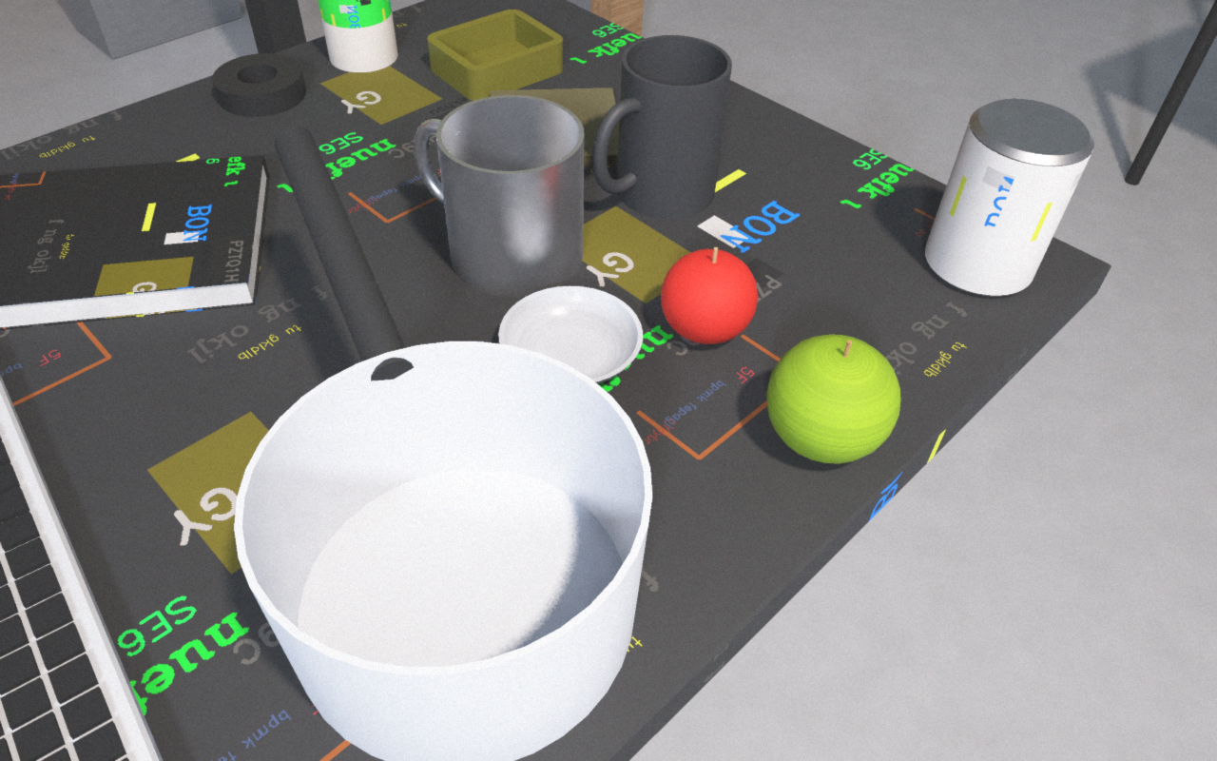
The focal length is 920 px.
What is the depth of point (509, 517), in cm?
48.2
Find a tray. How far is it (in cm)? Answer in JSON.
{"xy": [493, 45], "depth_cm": 84.3}
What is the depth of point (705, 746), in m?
1.035
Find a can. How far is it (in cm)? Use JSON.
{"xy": [1006, 195], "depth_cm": 56.5}
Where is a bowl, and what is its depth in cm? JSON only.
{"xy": [575, 329], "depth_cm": 58.4}
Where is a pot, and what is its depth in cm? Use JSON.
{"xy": [442, 527], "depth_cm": 47.7}
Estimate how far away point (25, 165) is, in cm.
69.8
